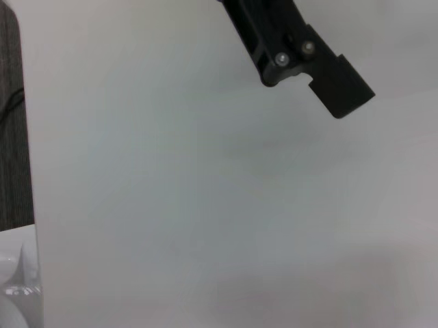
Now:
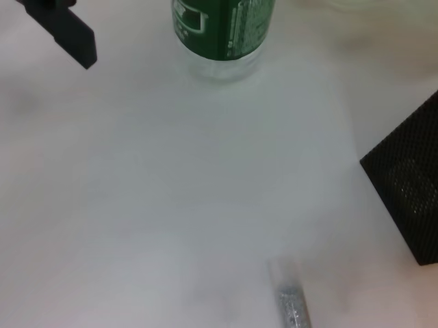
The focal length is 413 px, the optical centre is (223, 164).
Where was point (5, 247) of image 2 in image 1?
[247, 219]
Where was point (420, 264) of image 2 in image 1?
out of view
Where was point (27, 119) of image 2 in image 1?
[282, 87]
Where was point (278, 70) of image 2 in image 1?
out of view
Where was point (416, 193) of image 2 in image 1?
out of view
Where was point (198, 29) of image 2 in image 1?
out of view
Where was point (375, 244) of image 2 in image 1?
out of view
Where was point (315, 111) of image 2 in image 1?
out of view
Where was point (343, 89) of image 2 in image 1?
out of view
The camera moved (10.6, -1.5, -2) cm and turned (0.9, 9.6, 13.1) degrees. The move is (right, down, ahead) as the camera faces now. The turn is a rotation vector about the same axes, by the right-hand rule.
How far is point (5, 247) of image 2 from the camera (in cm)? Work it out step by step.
Same point in image 1: (247, 219)
Lens distortion: small
Corrected for the turn = (247, 219) rotated by (-0.9, -9.6, -13.1) degrees = (191, 227)
Shift in x = 191 - 5 = 186 px
Pixels from centre = 191 - 223 = -32 px
Depth = (focal length * move right - pixels from centre * move ahead) / shift = (413 * 10.6 - (-32) * (-2)) / 186 = (4377.8 - 64) / 186 = 4313.8 / 186 = 23.2 cm
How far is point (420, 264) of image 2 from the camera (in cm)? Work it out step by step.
Same point in image 1: out of view, so can't triangulate
Estimated depth: about 24.4 cm
